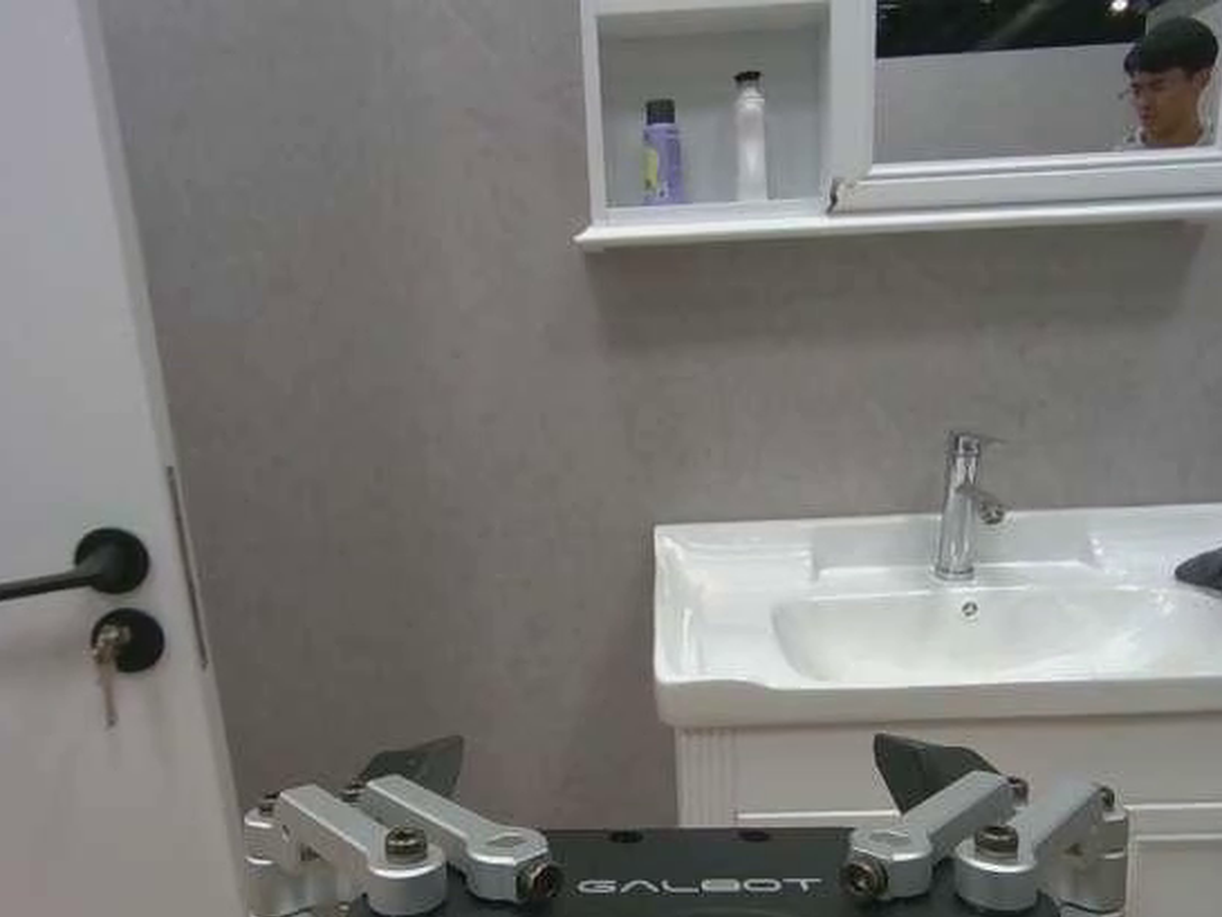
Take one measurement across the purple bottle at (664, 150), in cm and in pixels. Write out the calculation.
Actual span ≈ 11.9 cm
Edge pixels: (664, 99), (664, 205)
Span in pixels = 205 - 99 = 106 px
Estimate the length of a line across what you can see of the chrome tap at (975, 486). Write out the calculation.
Actual span ≈ 19.0 cm
Edge pixels: (966, 579), (981, 436)
Span in pixels = sqrt((981 - 966)^2 + (579 - 436)^2) = 144 px
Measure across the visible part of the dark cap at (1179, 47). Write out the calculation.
Actual span ≈ 8.9 cm
Edge pixels: (1135, 47), (1218, 47)
Span in pixels = 1218 - 1135 = 83 px
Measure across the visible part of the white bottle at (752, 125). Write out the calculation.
Actual span ≈ 14.5 cm
Edge pixels: (752, 72), (752, 200)
Span in pixels = 200 - 72 = 128 px
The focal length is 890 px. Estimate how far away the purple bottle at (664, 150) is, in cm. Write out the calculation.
Distance = focal length * actual span / span in pixels = 890 * 11.9 / 106 = 99.9 cm
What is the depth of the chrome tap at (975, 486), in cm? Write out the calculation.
Distance = focal length * actual span / span in pixels = 890 * 19.0 / 144 = 117.4 cm
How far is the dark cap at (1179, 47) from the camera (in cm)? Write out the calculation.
Distance = focal length * actual span / span in pixels = 890 * 8.9 / 83 = 95.4 cm
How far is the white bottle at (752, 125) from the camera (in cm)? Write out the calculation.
Distance = focal length * actual span / span in pixels = 890 * 14.5 / 128 = 100.8 cm
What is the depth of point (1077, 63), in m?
0.990
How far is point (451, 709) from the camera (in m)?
1.320
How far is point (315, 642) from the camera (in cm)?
129.8
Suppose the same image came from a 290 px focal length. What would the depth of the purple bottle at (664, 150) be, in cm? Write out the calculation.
Distance = focal length * actual span / span in pixels = 290 * 11.9 / 106 = 32.6 cm
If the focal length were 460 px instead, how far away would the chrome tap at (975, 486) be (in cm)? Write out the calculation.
Distance = focal length * actual span / span in pixels = 460 * 19.0 / 144 = 60.7 cm
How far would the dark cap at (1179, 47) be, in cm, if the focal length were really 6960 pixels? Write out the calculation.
Distance = focal length * actual span / span in pixels = 6960 * 8.9 / 83 = 746.3 cm
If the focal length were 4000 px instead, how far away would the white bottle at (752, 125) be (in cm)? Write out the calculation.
Distance = focal length * actual span / span in pixels = 4000 * 14.5 / 128 = 453.1 cm
